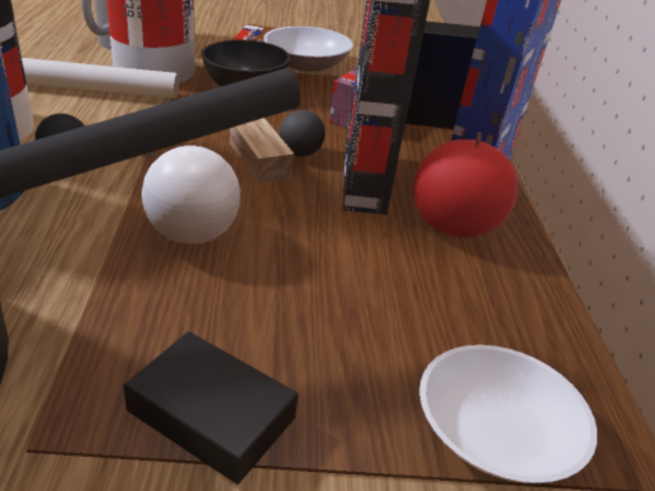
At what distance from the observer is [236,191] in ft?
1.381

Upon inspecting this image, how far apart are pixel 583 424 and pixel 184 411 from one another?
19.9cm

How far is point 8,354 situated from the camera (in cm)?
34.2

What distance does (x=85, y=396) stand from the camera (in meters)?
0.323

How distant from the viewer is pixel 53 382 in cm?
32.8

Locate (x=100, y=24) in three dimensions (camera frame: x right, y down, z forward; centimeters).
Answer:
(-26.3, -25.6, 72.3)

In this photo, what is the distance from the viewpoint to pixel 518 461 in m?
0.320

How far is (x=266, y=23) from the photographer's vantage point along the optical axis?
0.864 metres

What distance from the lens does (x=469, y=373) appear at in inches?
14.10

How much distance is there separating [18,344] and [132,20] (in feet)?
1.262

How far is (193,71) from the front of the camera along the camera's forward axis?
684 millimetres

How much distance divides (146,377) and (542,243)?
1.034 feet

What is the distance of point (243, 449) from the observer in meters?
0.285

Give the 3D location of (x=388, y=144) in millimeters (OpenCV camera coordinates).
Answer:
(43, -72, 463)

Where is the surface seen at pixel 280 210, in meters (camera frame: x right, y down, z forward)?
(-0.037, -0.027, 0.488)
